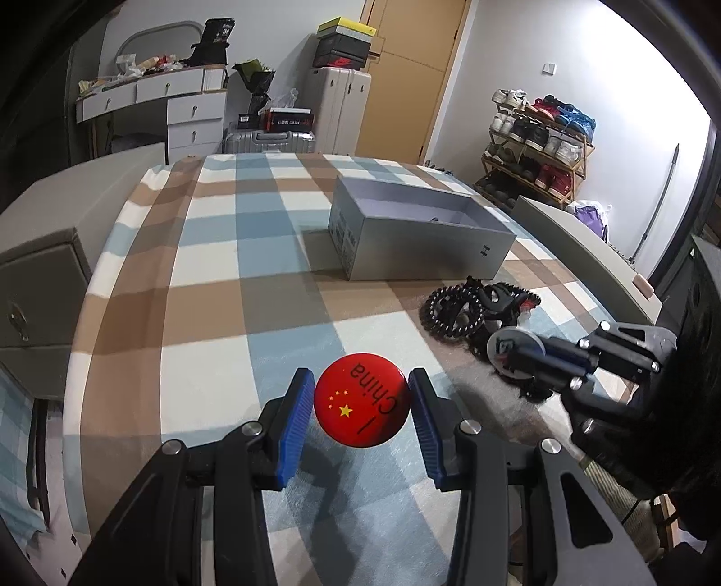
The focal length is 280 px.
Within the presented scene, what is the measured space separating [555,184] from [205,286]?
1649 millimetres

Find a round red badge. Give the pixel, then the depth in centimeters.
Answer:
(362, 408), 11.1 centimeters

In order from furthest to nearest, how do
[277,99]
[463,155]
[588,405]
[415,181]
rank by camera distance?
[463,155]
[277,99]
[415,181]
[588,405]

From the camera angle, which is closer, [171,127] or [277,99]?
[171,127]

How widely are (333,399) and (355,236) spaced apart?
0.479ft

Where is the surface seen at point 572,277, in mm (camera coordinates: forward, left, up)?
(403, -393, 57)

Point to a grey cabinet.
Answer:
(41,289)

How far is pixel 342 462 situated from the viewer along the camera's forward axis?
0.134 meters

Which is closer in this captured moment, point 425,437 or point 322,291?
point 425,437

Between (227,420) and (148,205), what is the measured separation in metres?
0.334

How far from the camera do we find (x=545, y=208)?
0.548 meters

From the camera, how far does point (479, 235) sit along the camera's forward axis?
249 millimetres

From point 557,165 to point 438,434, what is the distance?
1.700 metres

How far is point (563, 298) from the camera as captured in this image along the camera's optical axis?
1.083 ft

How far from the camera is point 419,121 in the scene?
2037mm

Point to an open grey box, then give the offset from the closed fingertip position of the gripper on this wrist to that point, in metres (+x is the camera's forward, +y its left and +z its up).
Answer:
[419,239], offset (0.102, -0.051, 0.094)

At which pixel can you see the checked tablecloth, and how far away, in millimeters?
(203, 316), 182 millimeters

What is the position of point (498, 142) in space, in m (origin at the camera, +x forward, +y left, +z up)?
(1.493, -0.949, 1.147)

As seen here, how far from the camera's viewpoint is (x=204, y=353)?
16.1cm

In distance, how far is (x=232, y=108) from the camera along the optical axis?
1.372m

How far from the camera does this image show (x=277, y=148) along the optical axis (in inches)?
47.12
